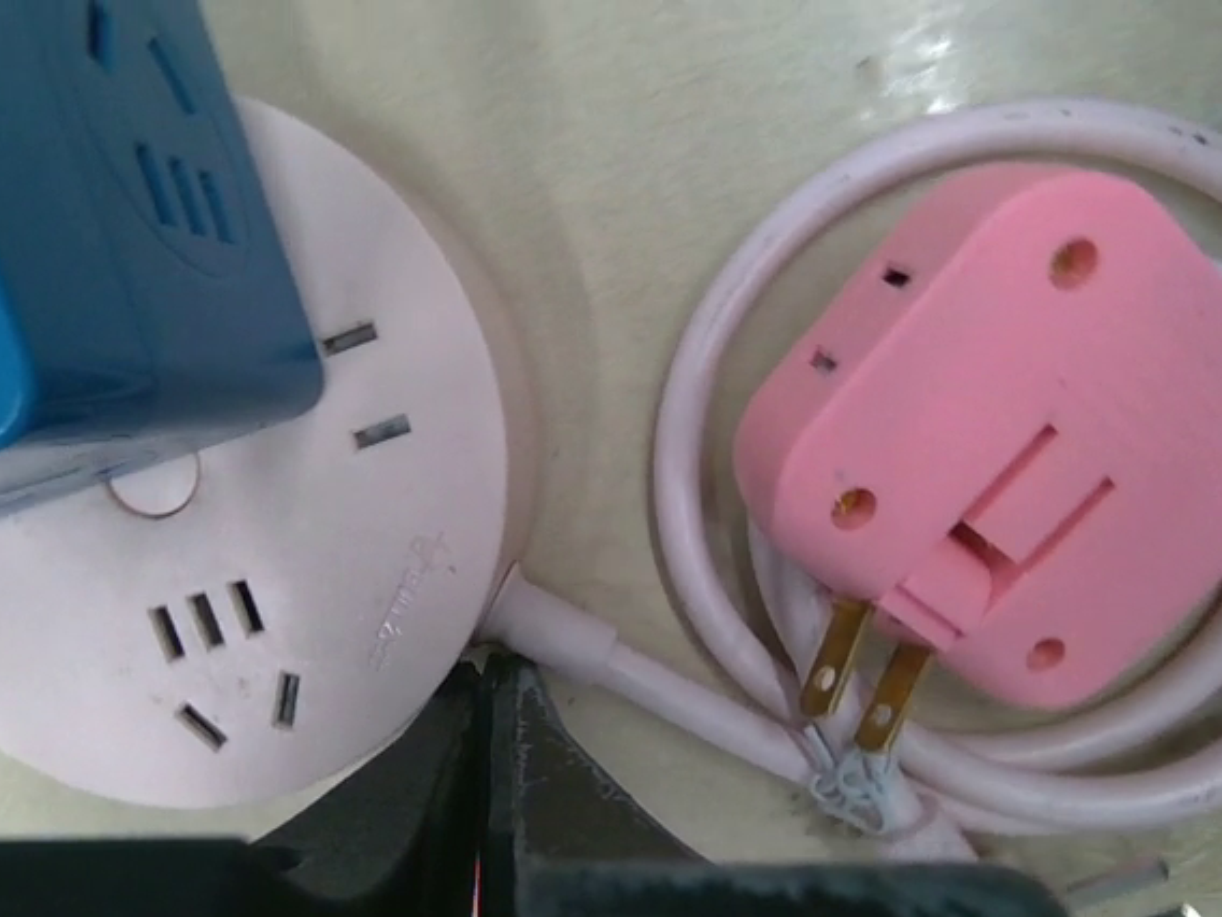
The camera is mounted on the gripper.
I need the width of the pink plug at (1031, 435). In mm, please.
59mm
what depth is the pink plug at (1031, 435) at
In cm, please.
10.9cm
